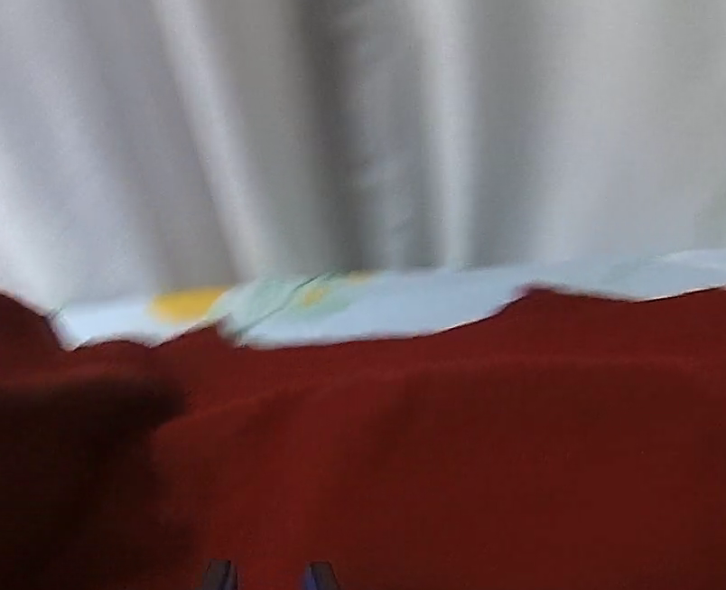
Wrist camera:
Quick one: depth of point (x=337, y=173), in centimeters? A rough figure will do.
45
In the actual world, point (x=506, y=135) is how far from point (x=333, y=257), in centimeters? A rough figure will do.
14
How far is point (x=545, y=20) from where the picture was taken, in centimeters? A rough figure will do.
38
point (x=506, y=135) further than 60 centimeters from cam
no
